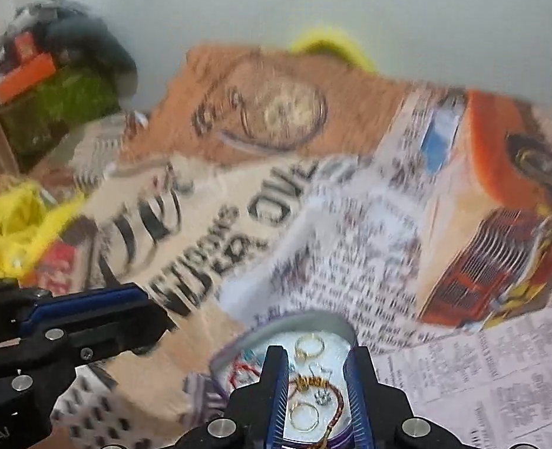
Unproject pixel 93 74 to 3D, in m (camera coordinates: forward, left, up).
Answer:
(1.445, 0.853, 0.716)

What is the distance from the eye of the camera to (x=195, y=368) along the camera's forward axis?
0.247 meters

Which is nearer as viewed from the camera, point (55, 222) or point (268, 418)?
point (268, 418)

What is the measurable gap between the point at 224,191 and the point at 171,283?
115 millimetres

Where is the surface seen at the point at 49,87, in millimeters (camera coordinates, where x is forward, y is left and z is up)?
(1237, 957, 600)

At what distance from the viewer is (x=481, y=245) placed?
29.4cm

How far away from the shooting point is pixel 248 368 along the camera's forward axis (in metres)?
0.227

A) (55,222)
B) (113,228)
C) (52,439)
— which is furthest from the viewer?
(55,222)

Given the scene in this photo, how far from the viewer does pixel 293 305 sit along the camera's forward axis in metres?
0.287

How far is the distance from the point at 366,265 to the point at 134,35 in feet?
5.318

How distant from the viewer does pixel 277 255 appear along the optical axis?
298mm

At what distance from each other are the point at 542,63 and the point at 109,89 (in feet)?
6.107

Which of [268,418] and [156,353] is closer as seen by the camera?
[268,418]

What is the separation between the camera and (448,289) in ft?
0.892

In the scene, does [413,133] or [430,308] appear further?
[413,133]

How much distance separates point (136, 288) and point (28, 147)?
1.735 metres

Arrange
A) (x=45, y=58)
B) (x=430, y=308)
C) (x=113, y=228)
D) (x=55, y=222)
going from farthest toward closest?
(x=45, y=58)
(x=55, y=222)
(x=113, y=228)
(x=430, y=308)

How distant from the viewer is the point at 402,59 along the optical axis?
3.906ft

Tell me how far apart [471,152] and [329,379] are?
1.501 feet

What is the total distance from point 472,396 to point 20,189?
2.550ft

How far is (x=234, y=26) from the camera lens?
129.8cm

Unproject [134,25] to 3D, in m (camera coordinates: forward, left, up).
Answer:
(1.383, 0.654, 0.911)

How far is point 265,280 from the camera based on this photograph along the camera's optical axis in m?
0.286
